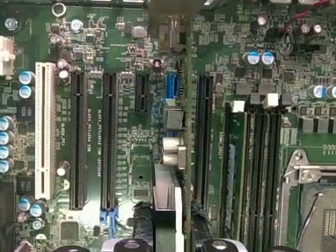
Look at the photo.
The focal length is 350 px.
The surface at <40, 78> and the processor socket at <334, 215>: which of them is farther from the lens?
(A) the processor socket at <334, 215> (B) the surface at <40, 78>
A
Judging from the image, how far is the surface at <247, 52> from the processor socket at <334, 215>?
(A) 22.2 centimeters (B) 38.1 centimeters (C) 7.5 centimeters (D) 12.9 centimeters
D
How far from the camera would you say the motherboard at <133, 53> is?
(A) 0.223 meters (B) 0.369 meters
A
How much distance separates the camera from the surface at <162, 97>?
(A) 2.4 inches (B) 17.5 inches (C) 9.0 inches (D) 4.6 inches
C
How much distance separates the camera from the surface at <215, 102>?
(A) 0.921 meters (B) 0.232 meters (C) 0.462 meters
B
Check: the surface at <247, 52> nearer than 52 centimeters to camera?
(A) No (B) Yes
B
